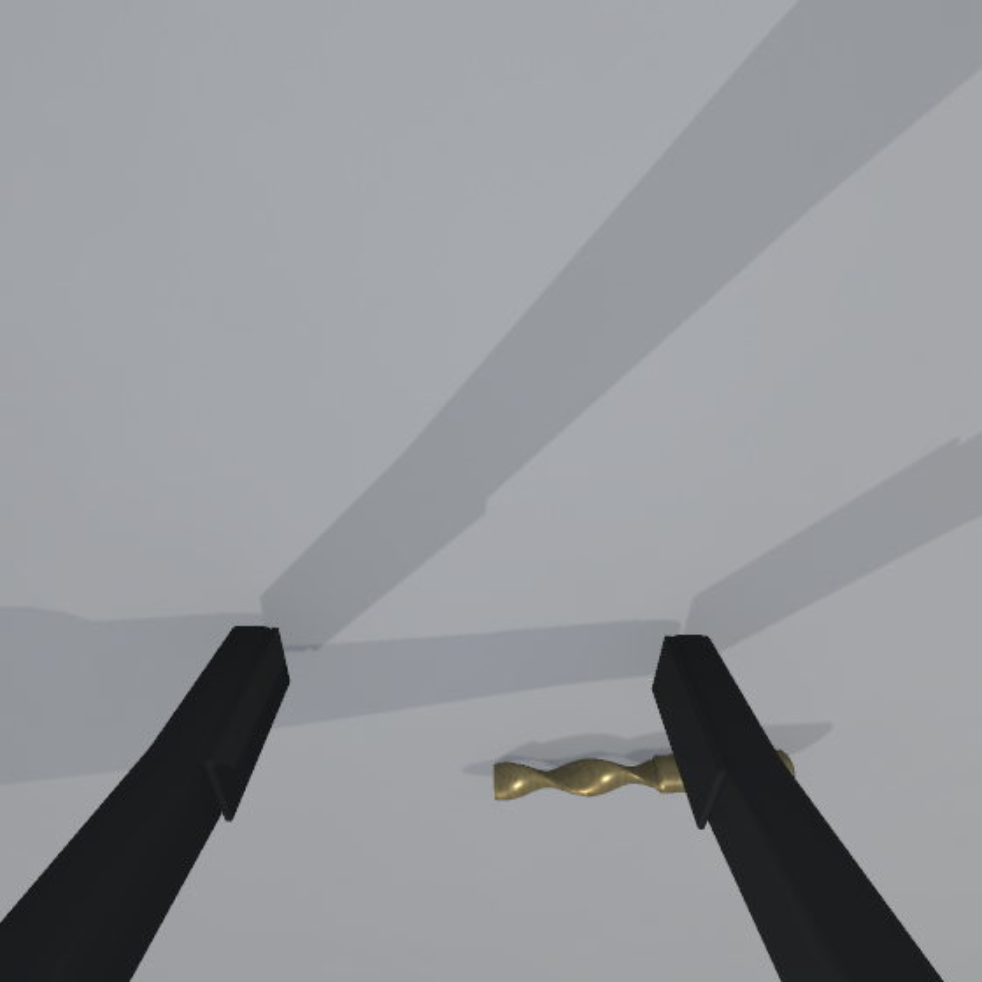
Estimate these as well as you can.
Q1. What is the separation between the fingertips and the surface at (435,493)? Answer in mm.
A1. 41 millimetres

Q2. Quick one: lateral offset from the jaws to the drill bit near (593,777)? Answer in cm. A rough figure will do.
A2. Right 3 centimetres

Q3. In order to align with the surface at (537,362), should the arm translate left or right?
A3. Right

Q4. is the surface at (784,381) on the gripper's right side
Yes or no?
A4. Yes

